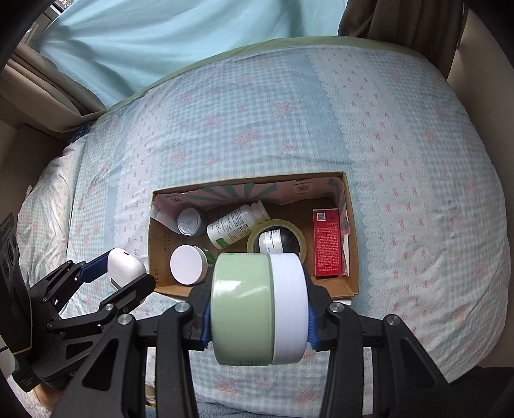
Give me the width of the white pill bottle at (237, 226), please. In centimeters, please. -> 4.8 centimeters wide.
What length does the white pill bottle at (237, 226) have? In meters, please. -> close to 0.105 meters
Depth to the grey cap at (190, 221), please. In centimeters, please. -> Roughly 34.4 centimeters.
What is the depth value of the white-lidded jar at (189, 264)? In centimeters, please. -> Estimated at 31.3 centimeters.
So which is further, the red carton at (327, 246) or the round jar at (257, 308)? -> Probably the red carton.
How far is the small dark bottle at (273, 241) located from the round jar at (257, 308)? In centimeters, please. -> I get 22.2 centimeters.
